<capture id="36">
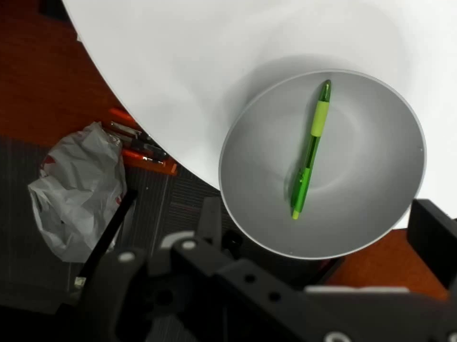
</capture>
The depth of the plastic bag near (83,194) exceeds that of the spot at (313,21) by 63.1 centimeters.
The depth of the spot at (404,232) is 114.5 centimeters.
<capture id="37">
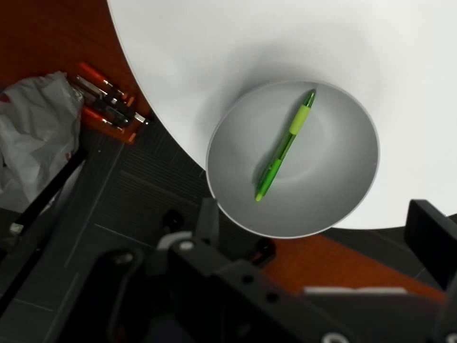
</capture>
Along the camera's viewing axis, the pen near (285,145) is 36.5 centimeters out.
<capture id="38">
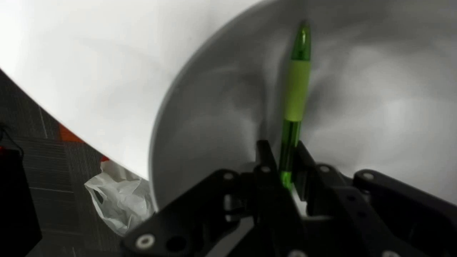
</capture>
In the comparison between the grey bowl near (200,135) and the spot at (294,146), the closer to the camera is the grey bowl near (200,135).
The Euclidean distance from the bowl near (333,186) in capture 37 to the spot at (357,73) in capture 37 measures 12.4 centimeters.
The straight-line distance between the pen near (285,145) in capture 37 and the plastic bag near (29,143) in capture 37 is 76.6 centimeters.
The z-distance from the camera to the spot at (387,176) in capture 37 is 42.1 centimeters.
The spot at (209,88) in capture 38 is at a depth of 12.1 centimeters.
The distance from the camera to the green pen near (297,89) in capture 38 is 14.1 centimeters.
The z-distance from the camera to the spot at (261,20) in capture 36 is 29.6 centimeters.
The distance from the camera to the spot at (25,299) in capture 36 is 144.8 centimeters.
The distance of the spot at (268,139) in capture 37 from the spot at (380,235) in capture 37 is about 106.6 centimeters.
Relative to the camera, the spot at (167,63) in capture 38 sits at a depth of 16.1 centimeters.
